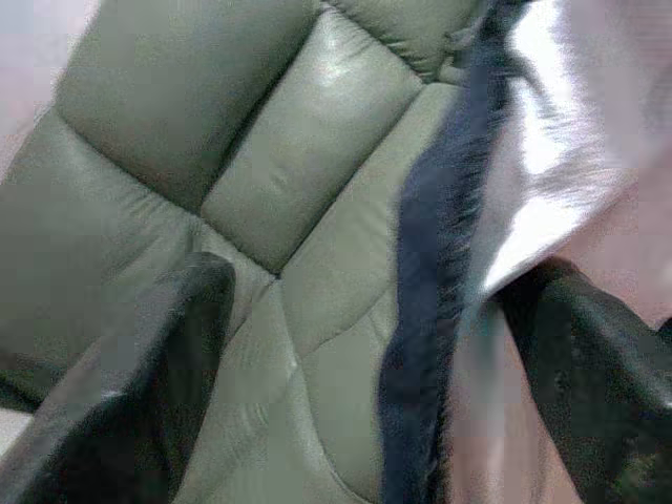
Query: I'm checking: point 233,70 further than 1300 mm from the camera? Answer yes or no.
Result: No
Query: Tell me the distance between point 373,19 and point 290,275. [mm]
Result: 537 mm
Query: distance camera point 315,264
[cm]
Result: 82.1 cm
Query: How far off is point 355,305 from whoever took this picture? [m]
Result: 0.682 m
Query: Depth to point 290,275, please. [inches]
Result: 35.3 in
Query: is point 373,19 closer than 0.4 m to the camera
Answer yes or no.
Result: No
